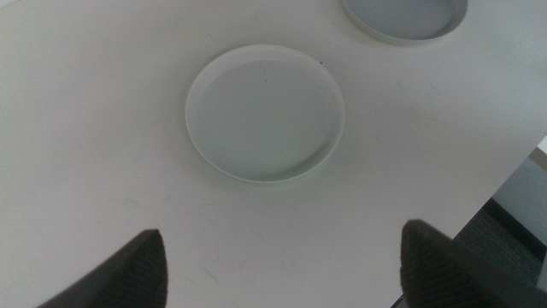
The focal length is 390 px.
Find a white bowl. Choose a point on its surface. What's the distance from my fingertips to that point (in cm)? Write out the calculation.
Where the fingertips would meet: at (289, 249), depth ≈ 11.9 cm
White bowl: at (265, 102), depth ≈ 48.4 cm
Ahead = object depth - fingertip depth = 48.4 - 11.9 = 36.5 cm
Right of the fingertips ≈ -1.9 cm
Down from the fingertips ≈ -9.6 cm
Distance = sqrt(ahead^2 + right^2 + down^2) = sqrt(36.5^2 + (-1.9)^2 + (-9.6)^2) = 37.8 cm
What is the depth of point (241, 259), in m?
0.397
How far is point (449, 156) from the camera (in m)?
0.461
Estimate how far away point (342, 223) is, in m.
0.419
